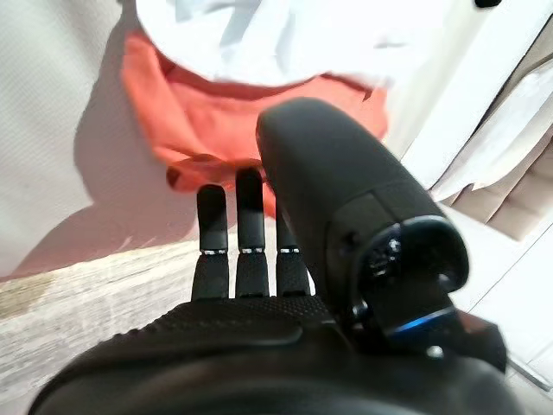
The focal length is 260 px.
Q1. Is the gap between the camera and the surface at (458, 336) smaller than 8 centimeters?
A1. Yes

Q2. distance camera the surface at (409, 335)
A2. 4.8 centimeters

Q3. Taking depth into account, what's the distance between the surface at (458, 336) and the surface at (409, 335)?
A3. 1.0 centimeters

